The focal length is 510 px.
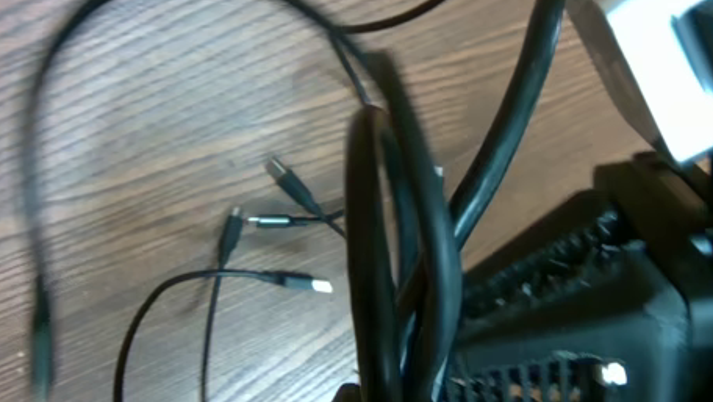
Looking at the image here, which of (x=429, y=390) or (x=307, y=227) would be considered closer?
(x=429, y=390)

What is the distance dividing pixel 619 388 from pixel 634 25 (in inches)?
2.98

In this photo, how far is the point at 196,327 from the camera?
369 millimetres

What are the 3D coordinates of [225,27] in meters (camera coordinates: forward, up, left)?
(0.362, 0.118, 0.088)

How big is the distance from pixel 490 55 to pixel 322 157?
0.169m

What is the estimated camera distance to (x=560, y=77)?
453 millimetres

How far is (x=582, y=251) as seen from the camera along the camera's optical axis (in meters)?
0.128

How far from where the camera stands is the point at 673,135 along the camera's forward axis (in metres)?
0.092

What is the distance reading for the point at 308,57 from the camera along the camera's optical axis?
1.252 feet

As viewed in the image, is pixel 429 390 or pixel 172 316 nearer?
pixel 429 390

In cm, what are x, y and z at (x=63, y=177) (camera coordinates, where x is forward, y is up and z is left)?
(33.8, 1.4, 18.6)

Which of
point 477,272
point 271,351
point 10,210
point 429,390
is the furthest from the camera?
point 271,351

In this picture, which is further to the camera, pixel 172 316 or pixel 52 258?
pixel 172 316

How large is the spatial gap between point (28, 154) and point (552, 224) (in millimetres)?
325

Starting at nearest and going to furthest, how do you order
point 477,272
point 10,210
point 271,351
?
1. point 477,272
2. point 10,210
3. point 271,351

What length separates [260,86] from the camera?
37.2cm

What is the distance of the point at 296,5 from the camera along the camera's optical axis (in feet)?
1.235

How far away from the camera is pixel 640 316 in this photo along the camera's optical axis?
0.319 ft

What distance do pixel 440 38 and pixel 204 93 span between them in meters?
0.188

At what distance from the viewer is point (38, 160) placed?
333 millimetres

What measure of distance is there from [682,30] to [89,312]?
0.367m

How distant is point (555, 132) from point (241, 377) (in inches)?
13.41

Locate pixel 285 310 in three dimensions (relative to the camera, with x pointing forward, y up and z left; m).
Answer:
(0.389, -0.084, 0.054)
